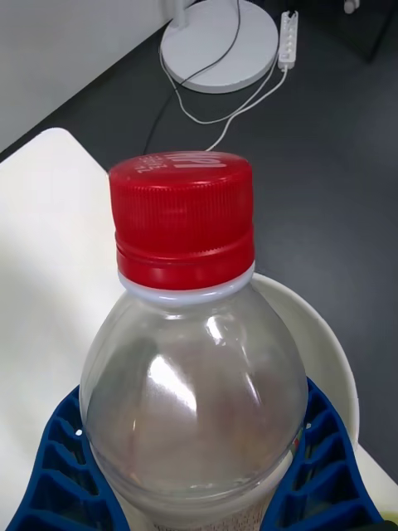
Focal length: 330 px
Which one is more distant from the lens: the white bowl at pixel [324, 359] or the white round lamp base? white round lamp base
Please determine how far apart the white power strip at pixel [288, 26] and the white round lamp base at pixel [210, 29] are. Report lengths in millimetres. 389
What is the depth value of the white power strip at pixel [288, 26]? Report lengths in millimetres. 1572
